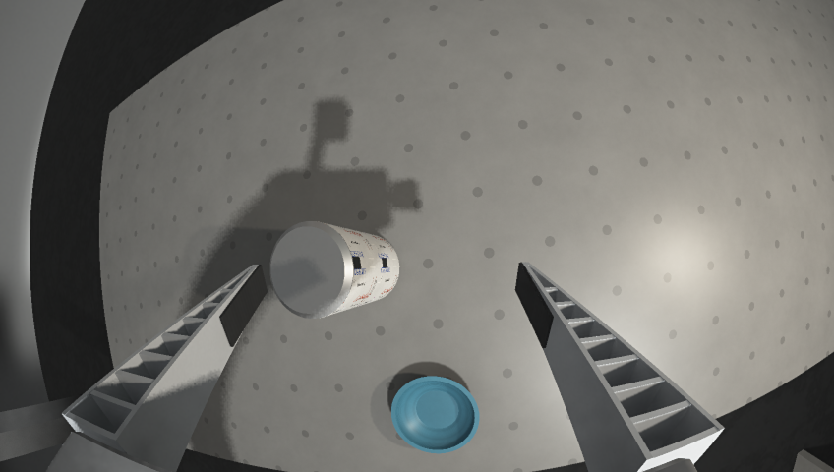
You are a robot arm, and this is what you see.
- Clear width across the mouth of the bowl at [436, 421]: 8 cm
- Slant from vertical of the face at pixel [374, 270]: 0°
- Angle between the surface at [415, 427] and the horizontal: 37°
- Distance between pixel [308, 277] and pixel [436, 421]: 20 cm
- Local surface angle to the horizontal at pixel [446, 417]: 0°
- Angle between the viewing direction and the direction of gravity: 13°
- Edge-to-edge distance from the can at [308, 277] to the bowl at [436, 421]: 8 cm
